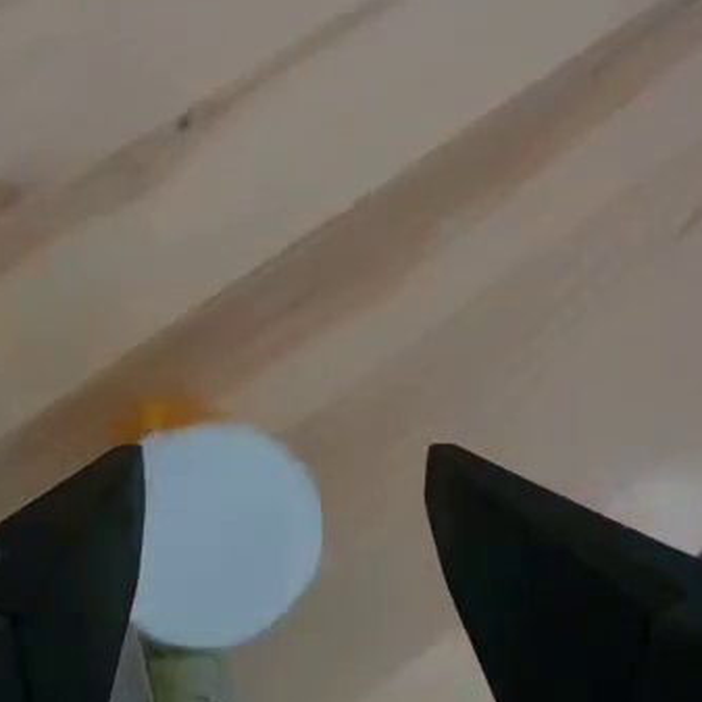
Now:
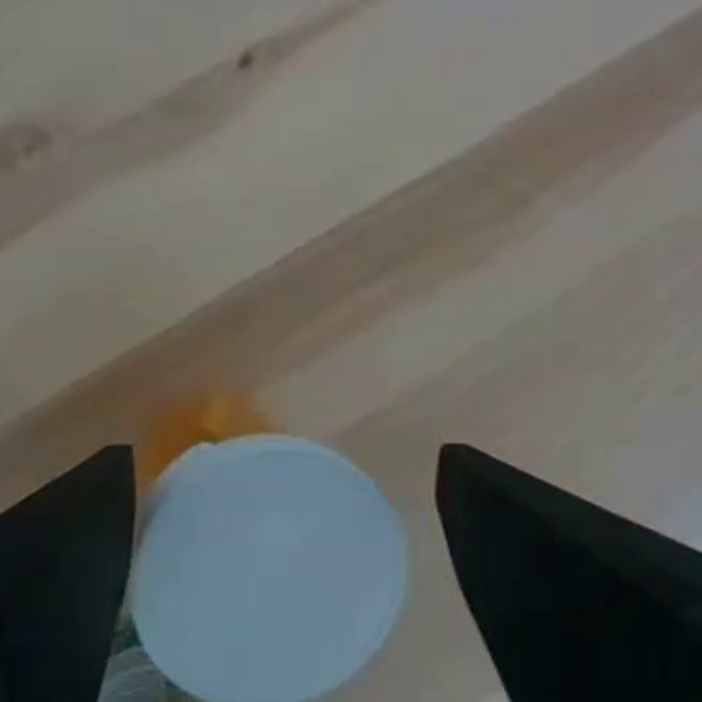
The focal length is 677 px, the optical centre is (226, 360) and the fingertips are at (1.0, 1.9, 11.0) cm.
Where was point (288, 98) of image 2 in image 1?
[224, 152]
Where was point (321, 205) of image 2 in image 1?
[260, 238]
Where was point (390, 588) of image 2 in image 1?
[309, 547]
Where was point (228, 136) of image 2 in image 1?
[174, 186]
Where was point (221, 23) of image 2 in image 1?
[163, 91]
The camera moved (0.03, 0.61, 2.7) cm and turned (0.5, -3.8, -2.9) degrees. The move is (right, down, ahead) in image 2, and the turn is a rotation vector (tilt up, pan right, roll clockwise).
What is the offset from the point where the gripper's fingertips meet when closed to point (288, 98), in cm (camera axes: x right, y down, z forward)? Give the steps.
In image 1: (224, 152)
Lens distortion: small
Corrected for the turn = (224, 152) rotated by (-0.5, 3.8, 2.9) degrees = (279, 159)
Shift in y = 159 - 98 = 61 px
Pixels from centre = 159 - 360 = -201 px
Depth = (focal length * move down - pixels from centre * move ahead) / shift = (677 * 0.61 - (-201) * 2.7) / 61 = (412.97 - (-542.7)) / 61 = 955.67 / 61 = 15.7 cm
Right of the camera = (x - centre x) * depth / focal length = (288 - 226) * 15.7 / 677 = 1.4 cm
Down from the camera = (y - centre y) * depth / focal length = (98 - 360) * 15.7 / 677 = -6.1 cm
Offset = (right, down, depth) - fingertips = (1.4, -6.1, 15.7) - (1.0, 1.9, 11.0) = (0.4, -8.0, 4.7) cm
Between the fingers? no
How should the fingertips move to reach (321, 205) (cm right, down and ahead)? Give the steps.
In image 1: (260, 238)
Lens distortion: small
Corrected for the turn = (260, 238) rotated by (-0.5, 3.8, 2.9) degrees = (311, 246)
Shift in y = 246 - 205 = 41 px
Pixels from centre = 246 - 360 = -114 px
Depth = (focal length * move down - pixels from centre * move ahead) / shift = (677 * 0.61 - (-114) * 2.7) / 41 = (412.97 - (-307.8)) / 41 = 720.77 / 41 = 17.6 cm
Right of the camera = (x - centre x) * depth / focal length = (321 - 226) * 17.6 / 677 = 2.5 cm
Down from the camera = (y - centre y) * depth / focal length = (205 - 360) * 17.6 / 677 = -4.0 cm
Offset = (right, down, depth) - fingertips = (2.5, -4.0, 17.6) - (1.0, 1.9, 11.0) = (1.5, -5.9, 6.6) cm
Between the fingers? no
